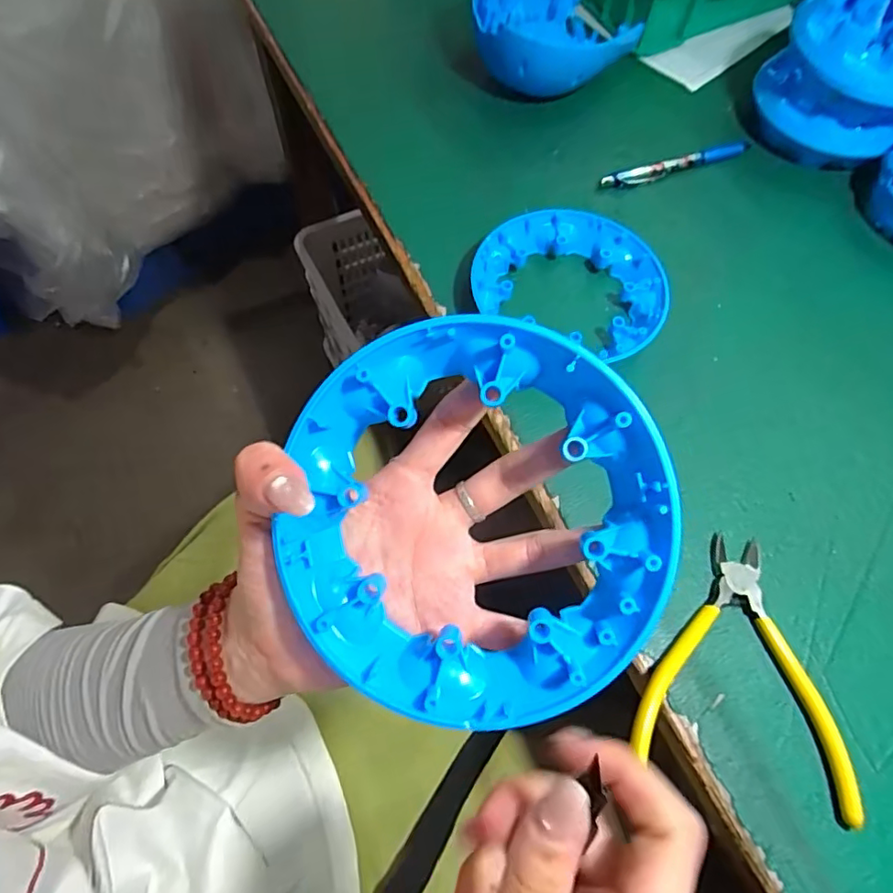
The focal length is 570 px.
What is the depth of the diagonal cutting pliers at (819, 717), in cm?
31.9
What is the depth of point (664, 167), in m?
0.481
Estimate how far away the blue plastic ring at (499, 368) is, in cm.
20.4
